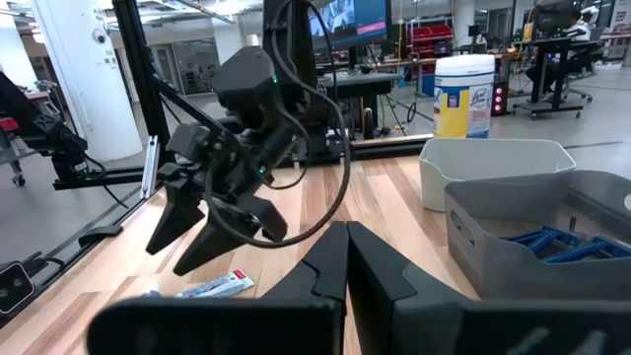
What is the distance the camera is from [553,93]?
3969 mm

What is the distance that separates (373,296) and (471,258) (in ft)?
1.02

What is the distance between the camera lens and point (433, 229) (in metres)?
0.45

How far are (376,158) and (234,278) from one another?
484mm

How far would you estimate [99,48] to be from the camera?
10.598 ft

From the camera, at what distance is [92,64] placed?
3239 millimetres

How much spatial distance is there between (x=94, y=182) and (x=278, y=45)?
0.63m

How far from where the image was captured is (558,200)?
1.312 feet

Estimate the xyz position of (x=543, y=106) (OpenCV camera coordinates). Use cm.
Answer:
(286.3, -91.5, 398.6)

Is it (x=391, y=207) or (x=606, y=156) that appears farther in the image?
(x=606, y=156)

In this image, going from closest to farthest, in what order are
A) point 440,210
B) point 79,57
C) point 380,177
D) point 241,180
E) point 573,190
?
point 241,180
point 573,190
point 440,210
point 380,177
point 79,57

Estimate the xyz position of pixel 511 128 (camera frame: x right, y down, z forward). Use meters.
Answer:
(2.273, -0.595, 3.701)

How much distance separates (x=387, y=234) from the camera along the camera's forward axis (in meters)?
0.45

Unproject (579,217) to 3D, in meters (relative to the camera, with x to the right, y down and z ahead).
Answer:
(0.335, 0.048, 0.404)

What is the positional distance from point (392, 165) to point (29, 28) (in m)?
4.71

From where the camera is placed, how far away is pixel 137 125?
368.5 cm

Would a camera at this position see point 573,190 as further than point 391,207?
No

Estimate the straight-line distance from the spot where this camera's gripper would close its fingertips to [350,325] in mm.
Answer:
232

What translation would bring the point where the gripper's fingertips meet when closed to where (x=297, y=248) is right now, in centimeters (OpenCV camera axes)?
(-3.6, 7.6, 33.1)

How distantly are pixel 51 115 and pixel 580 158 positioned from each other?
3.50 m

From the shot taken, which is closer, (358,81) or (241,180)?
(241,180)

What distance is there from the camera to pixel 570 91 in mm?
4330

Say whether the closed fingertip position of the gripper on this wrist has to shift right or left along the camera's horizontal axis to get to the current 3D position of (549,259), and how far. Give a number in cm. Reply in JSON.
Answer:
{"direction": "right", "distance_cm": 24.2}

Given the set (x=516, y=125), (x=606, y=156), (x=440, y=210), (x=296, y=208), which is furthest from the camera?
(x=516, y=125)

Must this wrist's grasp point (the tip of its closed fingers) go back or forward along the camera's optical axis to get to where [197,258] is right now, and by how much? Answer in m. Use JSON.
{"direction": "forward", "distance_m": 0.203}

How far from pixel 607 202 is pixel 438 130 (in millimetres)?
337

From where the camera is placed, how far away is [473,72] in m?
0.60
